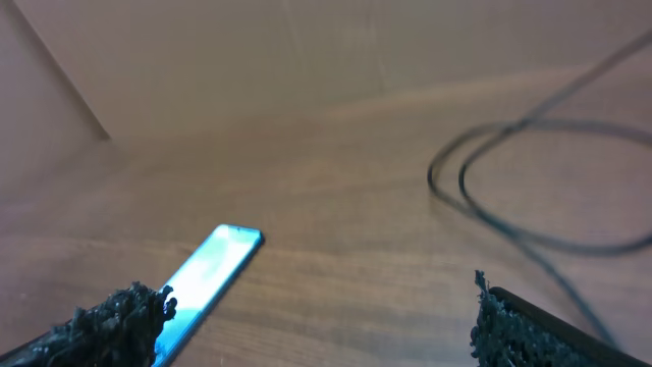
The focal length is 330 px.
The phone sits 11.0 in from the gripper's fingertips.
